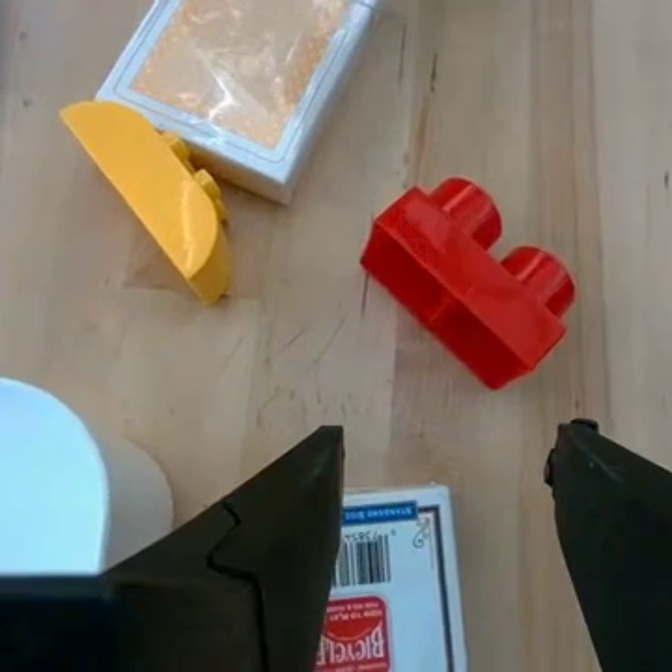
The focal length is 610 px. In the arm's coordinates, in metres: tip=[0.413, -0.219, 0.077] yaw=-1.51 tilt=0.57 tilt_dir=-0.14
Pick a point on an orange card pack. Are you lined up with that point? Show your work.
Orange card pack: pixel (238, 75)
Where the gripper would land: (388, 457)
Gap right in the picture ≈ -0.052 m
Gap up in the picture ≈ 0.120 m
Picture right, in the arm's axes = (cos(yaw), sin(yaw)) = (cos(-1.51), sin(-1.51)) = (0.061, -0.998)
Picture up, in the arm's axes = (-sin(yaw), cos(yaw)) = (0.998, 0.061)
Move = gap right · picture right + gap up · picture up = -0.052 · (0.061, -0.998) + 0.120 · (0.998, 0.061) = (0.117, 0.059) m
Goal = tip + move = (0.413, -0.219) + (0.117, 0.059) = (0.530, -0.160) m
Distance to move = √(0.117² + 0.059²) = 0.131 m
Lined up (within 0.02 m)? 0.131 ≥ 0.02, so no
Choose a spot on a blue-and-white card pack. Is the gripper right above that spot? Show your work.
Blue-and-white card pack: pixel (387, 598)
Where the gripper would land: (388, 457)
Gap right in the picture ≈ -0.002 m
Gap up in the picture ≈ -0.039 m
Picture right, in the arm's axes = (cos(yaw), sin(yaw)) = (cos(-1.51), sin(-1.51)) = (0.061, -0.998)
Picture up, in the arm's axes = (-sin(yaw), cos(yaw)) = (0.998, 0.061)
Move = gap right · picture right + gap up · picture up = -0.002 · (0.061, -0.998) + (-0.039) · (0.998, 0.061) = (-0.039, 0.000) m
Goal = tip + move = (0.413, -0.219) + (-0.039, 0.000) = (0.374, -0.219) m
Distance to move = √((-0.039)² + 0.000²) = 0.039 m
Lined up (within 0.02 m)? 0.039 ≥ 0.02, so no
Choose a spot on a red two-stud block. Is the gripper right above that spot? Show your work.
Red two-stud block: pixel (473, 282)
Where the gripper would land: (388, 457)
Gap right in the picture ≈ 0.021 m
Gap up in the picture ≈ 0.049 m
Picture right, in the arm's axes = (cos(yaw), sin(yaw)) = (cos(-1.51), sin(-1.51)) = (0.061, -0.998)
Picture up, in the arm's axes = (-sin(yaw), cos(yaw)) = (0.998, 0.061)
Move = gap right · picture right + gap up · picture up = 0.021 · (0.061, -0.998) + 0.049 · (0.998, 0.061) = (0.050, -0.018) m
Goal = tip + move = (0.413, -0.219) + (0.050, -0.018) = (0.463, -0.237) m
Distance to move = √(0.050² + (-0.018)²) = 0.053 m
Lined up (within 0.02 m)? 0.053 ≥ 0.02, so no
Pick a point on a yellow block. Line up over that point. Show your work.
Yellow block: pixel (163, 196)
Where the gripper would land: (388, 457)
Gap right in the picture ≈ -0.068 m
Gap up in the picture ≈ 0.071 m
Picture right, in the arm's axes = (cos(yaw), sin(yaw)) = (cos(-1.51), sin(-1.51)) = (0.061, -0.998)
Picture up, in the arm's axes = (-sin(yaw), cos(yaw)) = (0.998, 0.061)
Move = gap right · picture right + gap up · picture up = -0.068 · (0.061, -0.998) + 0.071 · (0.998, 0.061) = (0.067, 0.072) m
Goal = tip + move = (0.413, -0.219) + (0.067, 0.072) = (0.480, -0.147) m
Distance to move = √(0.067² + 0.072²) = 0.098 m
Lined up already (within 0.02 m)? 0.098 ≥ 0.02, so no
